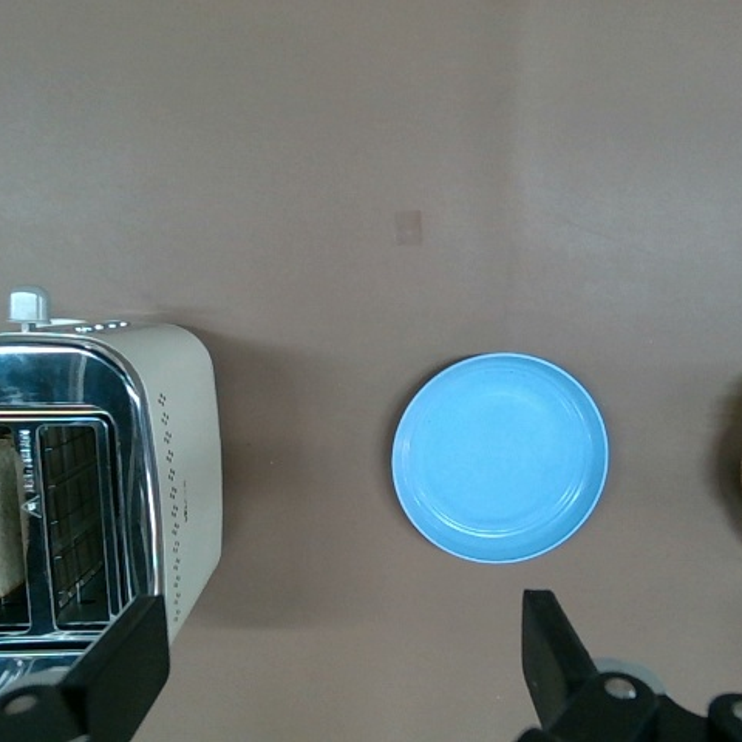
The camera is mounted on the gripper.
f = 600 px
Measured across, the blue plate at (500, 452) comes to 0.197 m.
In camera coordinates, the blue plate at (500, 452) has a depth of 0.561 m.
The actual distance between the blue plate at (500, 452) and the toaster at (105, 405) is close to 0.343 m.
